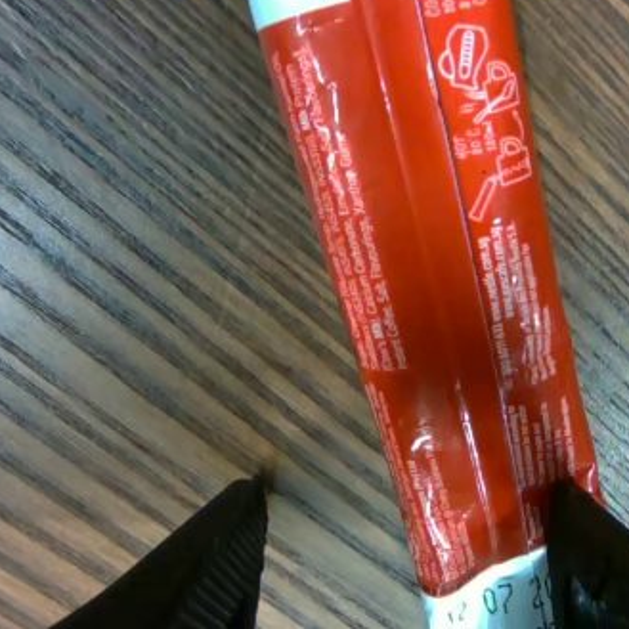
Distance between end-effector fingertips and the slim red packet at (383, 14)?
Distance is 0.070 m.
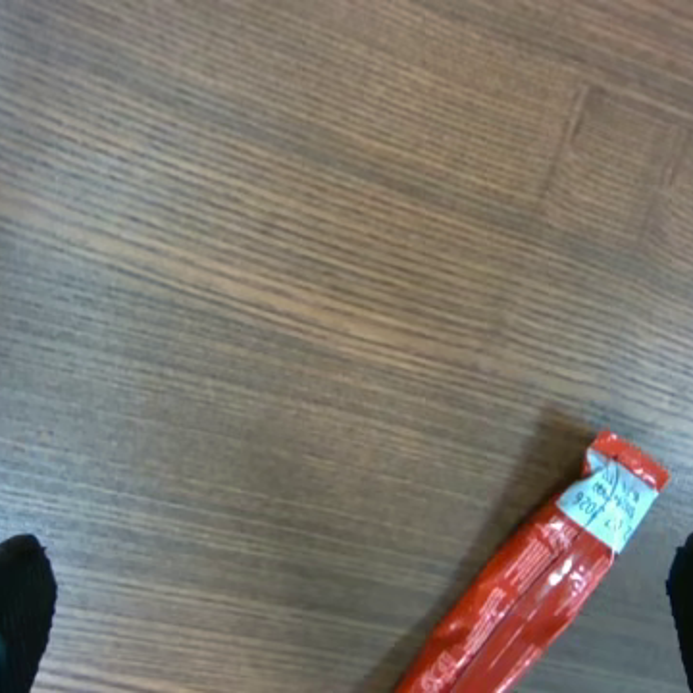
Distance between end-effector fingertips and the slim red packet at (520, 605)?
Distance is 0.124 m.
